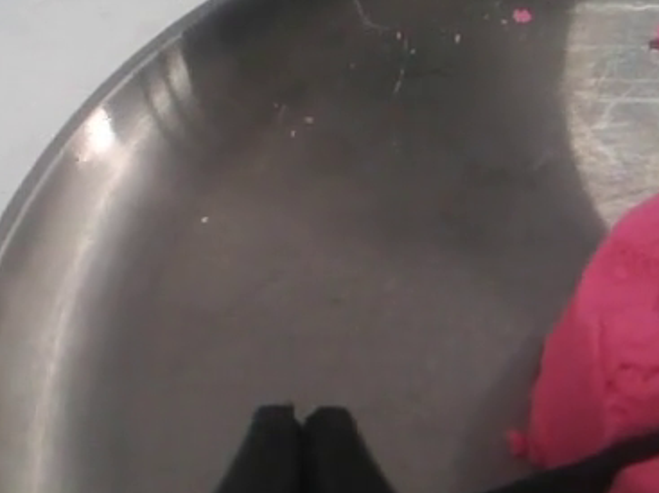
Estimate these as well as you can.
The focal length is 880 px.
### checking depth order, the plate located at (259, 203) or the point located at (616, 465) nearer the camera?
the point located at (616, 465)

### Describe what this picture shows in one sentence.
A shiny round metal plate or tray on a white surface holds a lump of bright pink, dough-like material at the right, with small pink crumbs scattered near the top and dark gripper tips at the bottom.

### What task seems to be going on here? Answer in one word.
Manipulation

